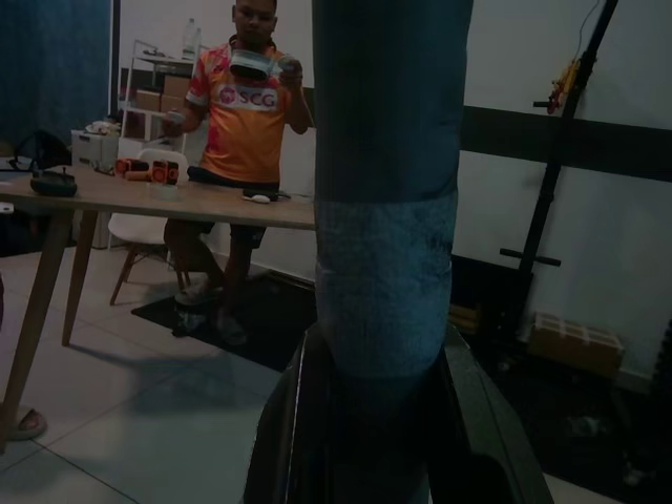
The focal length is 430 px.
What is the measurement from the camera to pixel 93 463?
3.529ft

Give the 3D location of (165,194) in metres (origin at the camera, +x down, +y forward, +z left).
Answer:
(-0.154, 1.165, 0.480)

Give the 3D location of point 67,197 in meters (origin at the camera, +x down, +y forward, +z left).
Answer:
(-0.127, 1.012, 0.652)

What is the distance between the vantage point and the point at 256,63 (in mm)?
1532

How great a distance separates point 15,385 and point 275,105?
119.7 cm

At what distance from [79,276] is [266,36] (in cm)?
108.8

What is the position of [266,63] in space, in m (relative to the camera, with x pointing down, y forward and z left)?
(-0.685, 1.548, 0.269)

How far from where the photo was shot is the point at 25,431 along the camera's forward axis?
1110mm

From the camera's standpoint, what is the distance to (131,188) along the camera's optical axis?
1265mm

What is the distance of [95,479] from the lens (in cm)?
103.5

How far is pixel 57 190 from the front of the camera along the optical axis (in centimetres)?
98.9

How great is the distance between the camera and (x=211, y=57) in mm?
1573

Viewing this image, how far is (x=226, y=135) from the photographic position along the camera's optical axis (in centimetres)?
160.0

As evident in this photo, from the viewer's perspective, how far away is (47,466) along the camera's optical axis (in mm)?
1050
